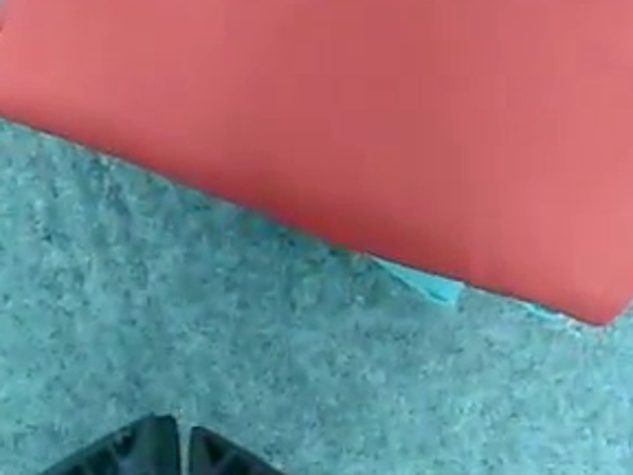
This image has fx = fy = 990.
how far is it the red shirt @ x=403, y=1 to point x=418, y=359
Options: 57 mm | 30 mm | 109 mm | 206 mm
Answer:
109 mm
how far is it point x=218, y=405 to point x=535, y=69
Options: 119 mm | 205 mm
Answer:
119 mm
how far is it point x=456, y=289 to point x=192, y=352
Options: 120 mm | 45 mm | 73 mm
Answer:
73 mm
how far is it point x=354, y=418 to point x=539, y=381
Options: 21 mm | 54 mm | 34 mm
Answer:
54 mm
Distance from camera: which is greater, the red shirt @ x=403, y=1 or point x=539, y=381?
Options: point x=539, y=381 | the red shirt @ x=403, y=1
Answer:
point x=539, y=381
which one is more distant point x=354, y=418 or point x=456, y=289
Options: point x=456, y=289 | point x=354, y=418
Answer:
point x=354, y=418
distance from camera to point x=418, y=359?
Options: 68 mm | 136 mm | 543 mm | 272 mm
Answer:
272 mm
What's the z-distance of point x=218, y=405 from the camera?
Options: 737 mm | 259 mm | 437 mm | 153 mm
Answer:
259 mm
